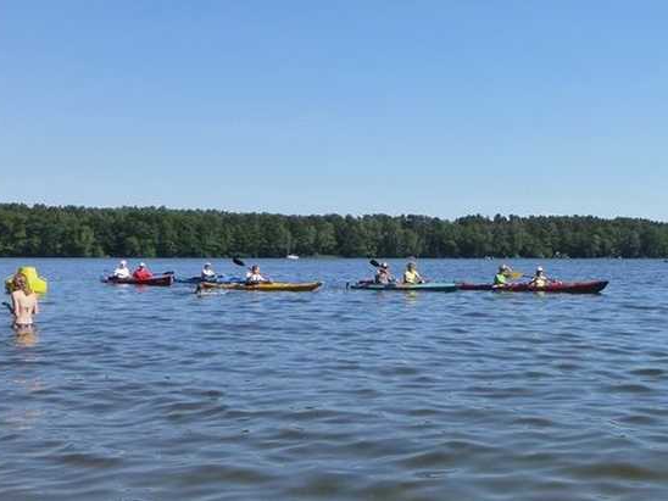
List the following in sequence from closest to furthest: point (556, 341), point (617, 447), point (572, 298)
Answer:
point (617, 447), point (556, 341), point (572, 298)

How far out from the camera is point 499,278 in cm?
3871

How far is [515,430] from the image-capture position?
9.87m

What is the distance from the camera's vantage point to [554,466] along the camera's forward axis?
27.6ft

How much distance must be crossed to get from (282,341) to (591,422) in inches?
401

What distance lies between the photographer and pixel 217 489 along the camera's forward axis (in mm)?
7752

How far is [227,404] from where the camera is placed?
11.7 m

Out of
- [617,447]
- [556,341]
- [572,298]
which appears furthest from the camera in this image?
[572,298]

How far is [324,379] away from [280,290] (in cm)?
2626

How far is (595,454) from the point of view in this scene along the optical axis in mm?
8787

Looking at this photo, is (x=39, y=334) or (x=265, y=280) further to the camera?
(x=265, y=280)

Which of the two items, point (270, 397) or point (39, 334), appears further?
point (39, 334)

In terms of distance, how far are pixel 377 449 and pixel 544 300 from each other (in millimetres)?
27026

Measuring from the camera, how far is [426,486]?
781 centimetres

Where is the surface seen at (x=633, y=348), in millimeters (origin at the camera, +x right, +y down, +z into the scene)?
(5865, 1912, 18320)

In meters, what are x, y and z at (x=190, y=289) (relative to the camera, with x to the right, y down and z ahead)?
(-6.74, 1.84, 44.40)

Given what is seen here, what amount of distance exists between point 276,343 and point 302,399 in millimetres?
7506

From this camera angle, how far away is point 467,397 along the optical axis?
12.1m

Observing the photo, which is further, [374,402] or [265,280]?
[265,280]

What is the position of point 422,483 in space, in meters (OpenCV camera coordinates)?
(0.75, 1.97, 7.92)

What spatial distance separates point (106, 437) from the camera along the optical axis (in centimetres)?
973

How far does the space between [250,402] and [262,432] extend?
188cm

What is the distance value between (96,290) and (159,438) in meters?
36.6
